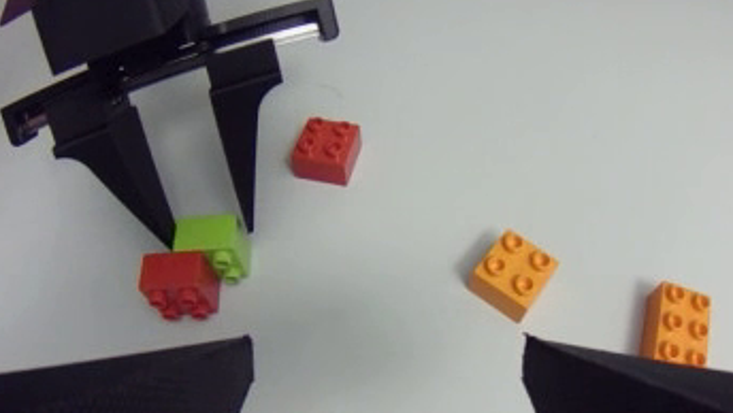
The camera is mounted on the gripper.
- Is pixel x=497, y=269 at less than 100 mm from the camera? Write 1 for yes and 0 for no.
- 0
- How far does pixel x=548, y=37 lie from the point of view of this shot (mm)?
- 357 mm
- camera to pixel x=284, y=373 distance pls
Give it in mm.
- 213 mm
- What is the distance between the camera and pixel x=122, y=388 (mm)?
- 62 mm
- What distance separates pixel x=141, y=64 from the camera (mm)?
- 175 mm
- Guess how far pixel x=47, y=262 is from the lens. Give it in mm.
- 254 mm
